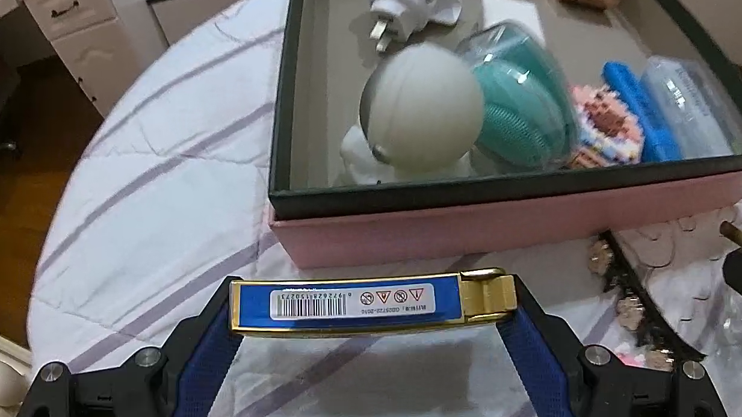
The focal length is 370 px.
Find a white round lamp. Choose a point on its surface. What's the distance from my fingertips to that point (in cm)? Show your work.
Where the fingertips would meet: pixel (367, 278), depth ≈ 13.1 cm
White round lamp: pixel (420, 111), depth ≈ 11.1 cm
Ahead = object depth − fingertip depth = 11.1 − 13.1 = -2.0 cm
Right of the fingertips ≈ 1.6 cm
Down from the fingertips ≈ -5.6 cm
Total distance = √(ahead² + right² + down²) = √((-2.0)² + 1.6² + (-5.6)²) = 6.2 cm
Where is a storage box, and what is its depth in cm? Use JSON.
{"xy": [498, 225], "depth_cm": 12.8}
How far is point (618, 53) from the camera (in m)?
0.222
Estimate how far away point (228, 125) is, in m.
0.191
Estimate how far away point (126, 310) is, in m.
0.136
